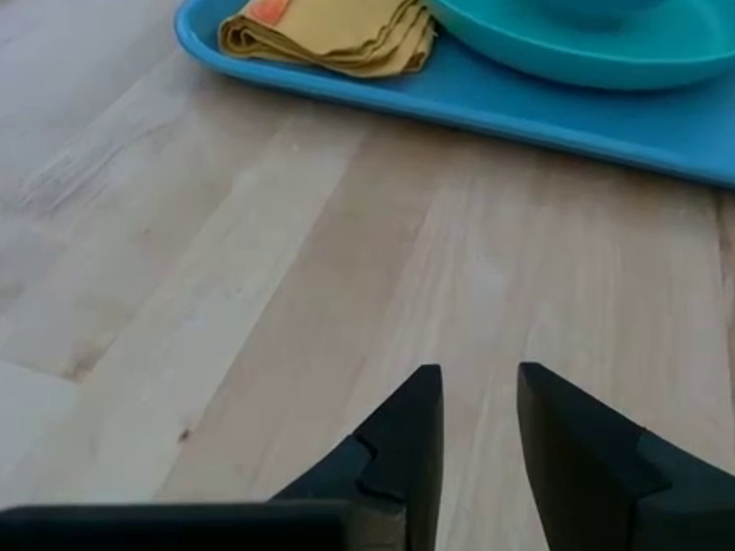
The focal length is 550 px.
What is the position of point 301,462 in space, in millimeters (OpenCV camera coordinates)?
(-22, 64, 188)

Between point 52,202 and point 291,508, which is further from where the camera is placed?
point 52,202

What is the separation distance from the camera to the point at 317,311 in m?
0.228

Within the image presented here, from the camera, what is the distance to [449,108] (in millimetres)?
282

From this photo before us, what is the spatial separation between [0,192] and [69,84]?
9.1cm

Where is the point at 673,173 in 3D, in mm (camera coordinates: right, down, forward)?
(158, -53, 266)

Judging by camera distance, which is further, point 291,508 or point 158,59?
point 158,59

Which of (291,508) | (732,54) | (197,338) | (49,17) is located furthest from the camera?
(49,17)

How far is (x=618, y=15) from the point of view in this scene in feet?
1.168

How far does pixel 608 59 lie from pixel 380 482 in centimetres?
29.7

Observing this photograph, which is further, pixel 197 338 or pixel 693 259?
pixel 693 259

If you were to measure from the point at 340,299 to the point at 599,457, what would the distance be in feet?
0.565

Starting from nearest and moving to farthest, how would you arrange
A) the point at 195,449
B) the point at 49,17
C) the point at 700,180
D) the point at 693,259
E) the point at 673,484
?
the point at 673,484
the point at 195,449
the point at 693,259
the point at 700,180
the point at 49,17

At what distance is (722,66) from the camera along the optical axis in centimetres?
29.7

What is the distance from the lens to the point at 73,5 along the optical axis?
0.393m

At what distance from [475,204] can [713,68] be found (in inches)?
6.76

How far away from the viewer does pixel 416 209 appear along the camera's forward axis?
0.265 meters

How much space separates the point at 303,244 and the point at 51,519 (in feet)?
0.708

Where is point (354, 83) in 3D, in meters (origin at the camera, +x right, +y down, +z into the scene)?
(-0.007, -0.114, 0.326)

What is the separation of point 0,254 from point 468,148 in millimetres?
224

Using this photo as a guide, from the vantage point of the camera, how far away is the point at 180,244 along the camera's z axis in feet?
0.827

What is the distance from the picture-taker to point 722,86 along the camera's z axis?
33.0cm

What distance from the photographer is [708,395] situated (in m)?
0.198
